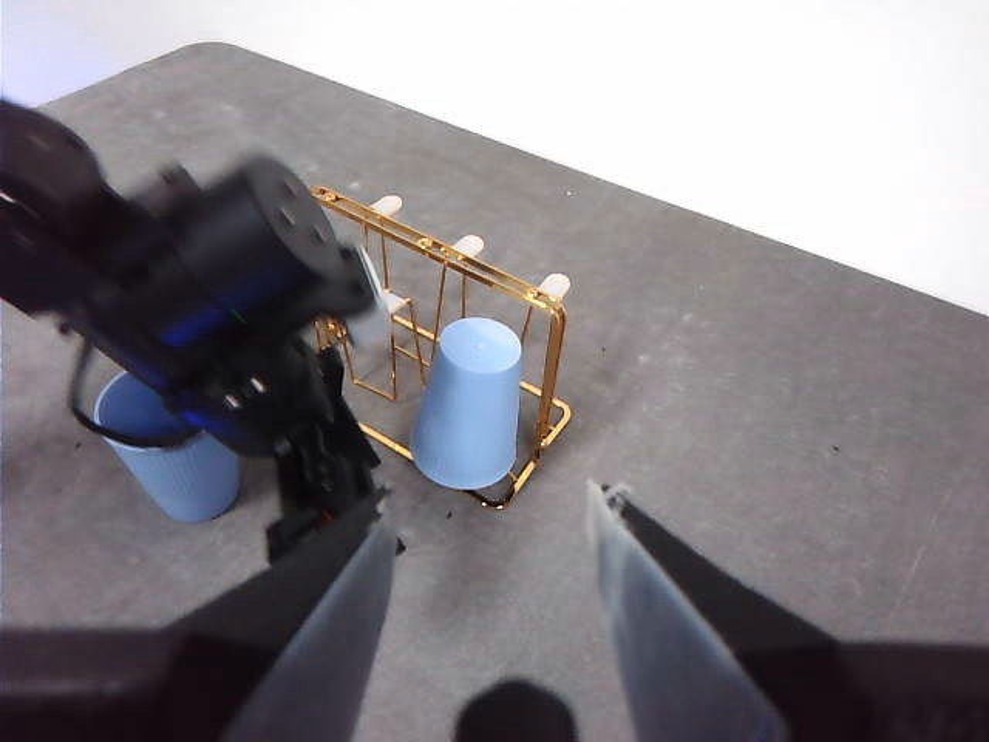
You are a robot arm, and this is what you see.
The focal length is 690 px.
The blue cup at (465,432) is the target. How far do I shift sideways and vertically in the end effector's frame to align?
You'd move 0.027 m to the left and 0.140 m down.
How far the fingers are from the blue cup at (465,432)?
0.344 m away.
